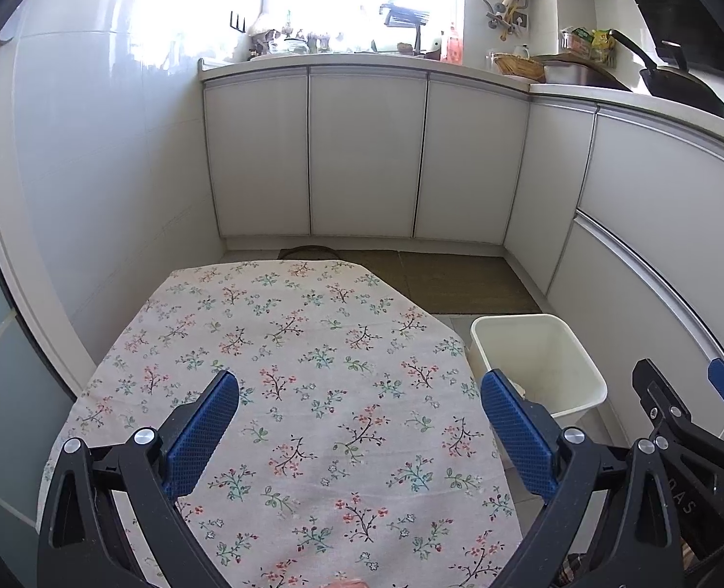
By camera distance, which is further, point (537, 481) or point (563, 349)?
point (563, 349)

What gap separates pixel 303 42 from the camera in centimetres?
101.1

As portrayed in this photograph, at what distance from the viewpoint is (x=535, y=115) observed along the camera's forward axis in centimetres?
80.3

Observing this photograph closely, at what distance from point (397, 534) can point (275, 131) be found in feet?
3.63

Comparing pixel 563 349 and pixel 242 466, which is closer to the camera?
pixel 242 466

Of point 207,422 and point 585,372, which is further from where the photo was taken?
point 585,372

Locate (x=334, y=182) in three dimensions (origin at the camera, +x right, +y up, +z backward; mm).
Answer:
(-100, 403, -1027)

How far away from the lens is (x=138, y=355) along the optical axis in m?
0.39

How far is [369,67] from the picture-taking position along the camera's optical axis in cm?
77.9

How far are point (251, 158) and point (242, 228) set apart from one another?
0.30m

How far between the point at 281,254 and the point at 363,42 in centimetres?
119.1

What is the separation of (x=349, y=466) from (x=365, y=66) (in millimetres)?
1059

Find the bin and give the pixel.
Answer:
(580, 401)

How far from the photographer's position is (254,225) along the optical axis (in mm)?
1127

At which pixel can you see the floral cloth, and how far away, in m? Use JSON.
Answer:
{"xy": [289, 363], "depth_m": 0.414}

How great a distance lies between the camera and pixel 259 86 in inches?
31.68

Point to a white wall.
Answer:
[95, 169]

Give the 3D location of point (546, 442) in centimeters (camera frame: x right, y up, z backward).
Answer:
(5.1, -4.1, -6.4)

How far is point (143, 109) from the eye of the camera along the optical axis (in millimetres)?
525

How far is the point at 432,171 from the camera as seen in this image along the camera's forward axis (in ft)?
3.28
